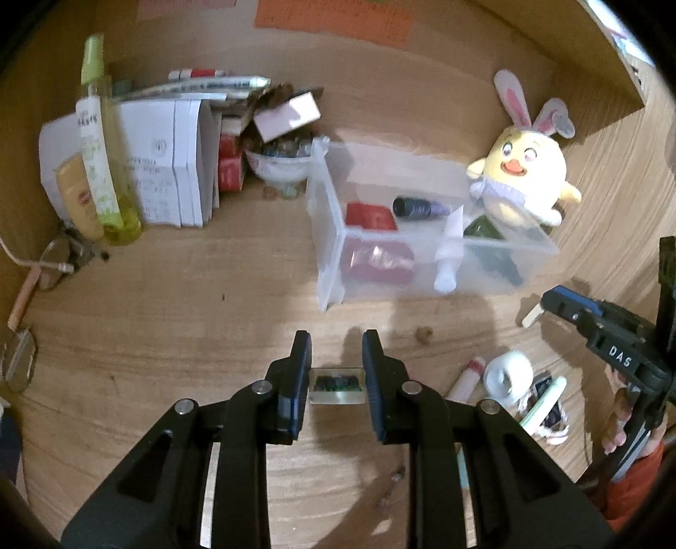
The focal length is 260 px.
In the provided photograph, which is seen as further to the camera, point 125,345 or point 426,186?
point 426,186

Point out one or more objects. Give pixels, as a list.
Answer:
- clear case (336,386)

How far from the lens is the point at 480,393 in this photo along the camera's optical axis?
0.168 meters

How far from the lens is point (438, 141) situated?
378mm

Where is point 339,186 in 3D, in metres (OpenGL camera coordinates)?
(0.003, 0.103, -0.297)

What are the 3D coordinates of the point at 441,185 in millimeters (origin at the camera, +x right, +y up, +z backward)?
(139, 117, -312)

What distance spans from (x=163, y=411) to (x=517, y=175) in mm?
492

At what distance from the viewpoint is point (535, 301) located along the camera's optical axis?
25.9 centimetres

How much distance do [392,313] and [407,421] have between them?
0.495 feet

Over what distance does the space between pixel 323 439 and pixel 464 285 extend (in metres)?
0.182

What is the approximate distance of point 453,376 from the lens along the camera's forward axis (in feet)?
0.584

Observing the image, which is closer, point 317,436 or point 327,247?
point 317,436

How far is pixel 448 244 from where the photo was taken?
0.564 ft

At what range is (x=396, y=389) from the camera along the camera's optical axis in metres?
0.076

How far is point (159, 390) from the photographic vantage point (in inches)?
5.11

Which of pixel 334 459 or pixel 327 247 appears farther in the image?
pixel 327 247

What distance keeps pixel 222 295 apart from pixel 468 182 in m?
0.334

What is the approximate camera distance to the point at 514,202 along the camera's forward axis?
302 mm
